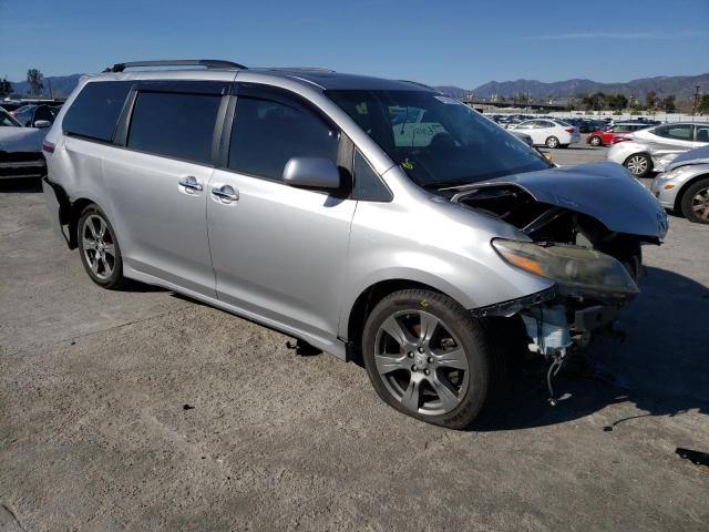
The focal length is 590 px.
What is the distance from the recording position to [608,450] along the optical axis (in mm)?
3014

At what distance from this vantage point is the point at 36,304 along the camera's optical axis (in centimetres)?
494

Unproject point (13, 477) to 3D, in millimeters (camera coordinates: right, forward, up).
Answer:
(-1572, 2717, -974)

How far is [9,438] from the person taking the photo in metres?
3.02

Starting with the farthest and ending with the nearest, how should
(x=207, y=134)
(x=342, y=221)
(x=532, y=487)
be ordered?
1. (x=207, y=134)
2. (x=342, y=221)
3. (x=532, y=487)

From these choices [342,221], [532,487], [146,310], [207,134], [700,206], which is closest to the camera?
[532,487]

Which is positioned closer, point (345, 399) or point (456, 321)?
point (456, 321)

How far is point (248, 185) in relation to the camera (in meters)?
3.63

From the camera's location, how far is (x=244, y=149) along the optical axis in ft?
12.3

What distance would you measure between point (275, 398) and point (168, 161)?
1875mm

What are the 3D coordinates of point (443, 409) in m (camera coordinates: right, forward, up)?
(0.48, 3.14, -0.77)

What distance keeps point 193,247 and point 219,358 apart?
30.7 inches

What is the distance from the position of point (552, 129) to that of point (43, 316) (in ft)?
97.7

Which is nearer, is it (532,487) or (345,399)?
(532,487)

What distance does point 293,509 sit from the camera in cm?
256

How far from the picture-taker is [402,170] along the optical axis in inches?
127

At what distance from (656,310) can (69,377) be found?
4.55m

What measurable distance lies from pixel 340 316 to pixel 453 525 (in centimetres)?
131

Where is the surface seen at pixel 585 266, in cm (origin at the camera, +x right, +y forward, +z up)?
(113, 287, 0)

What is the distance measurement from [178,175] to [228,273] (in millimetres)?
778

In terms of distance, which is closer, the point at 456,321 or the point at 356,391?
the point at 456,321

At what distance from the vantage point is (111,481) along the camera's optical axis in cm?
270

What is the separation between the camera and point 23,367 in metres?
3.79
